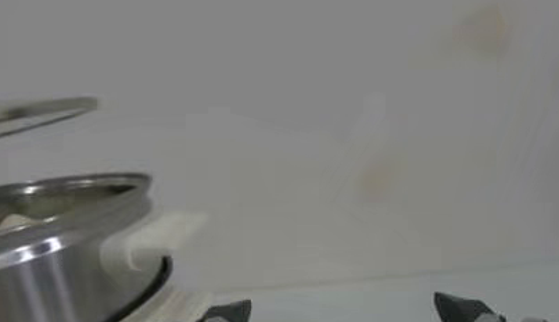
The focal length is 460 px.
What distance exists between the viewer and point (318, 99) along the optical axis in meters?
0.615

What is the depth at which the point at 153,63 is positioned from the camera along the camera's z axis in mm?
643

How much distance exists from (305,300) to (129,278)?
343 mm

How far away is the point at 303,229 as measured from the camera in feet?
2.131

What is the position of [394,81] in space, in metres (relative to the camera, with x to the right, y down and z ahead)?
(0.151, -0.103, 0.595)

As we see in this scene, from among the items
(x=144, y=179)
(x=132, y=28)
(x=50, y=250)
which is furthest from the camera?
(x=132, y=28)

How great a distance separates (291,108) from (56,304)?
415mm

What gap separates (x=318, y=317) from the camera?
552 mm

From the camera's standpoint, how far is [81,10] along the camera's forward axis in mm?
646

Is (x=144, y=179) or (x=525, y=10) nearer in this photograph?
(x=144, y=179)

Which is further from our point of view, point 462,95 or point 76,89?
point 76,89

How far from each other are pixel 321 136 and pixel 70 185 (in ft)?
1.024

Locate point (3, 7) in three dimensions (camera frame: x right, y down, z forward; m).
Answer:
(-0.367, -0.203, 0.664)

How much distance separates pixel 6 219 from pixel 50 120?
277mm

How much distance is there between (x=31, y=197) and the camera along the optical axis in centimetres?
46.1

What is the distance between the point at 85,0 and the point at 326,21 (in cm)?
31.9

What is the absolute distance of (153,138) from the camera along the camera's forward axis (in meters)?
0.664

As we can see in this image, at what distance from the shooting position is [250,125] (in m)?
0.636

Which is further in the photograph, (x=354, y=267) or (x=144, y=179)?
(x=354, y=267)

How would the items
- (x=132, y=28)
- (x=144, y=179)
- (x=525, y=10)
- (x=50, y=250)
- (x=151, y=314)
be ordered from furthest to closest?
(x=132, y=28), (x=525, y=10), (x=144, y=179), (x=151, y=314), (x=50, y=250)

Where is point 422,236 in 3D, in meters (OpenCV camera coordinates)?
(0.202, 0.107, 0.625)

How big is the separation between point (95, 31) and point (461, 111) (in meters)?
0.498

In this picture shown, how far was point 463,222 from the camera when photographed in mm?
612
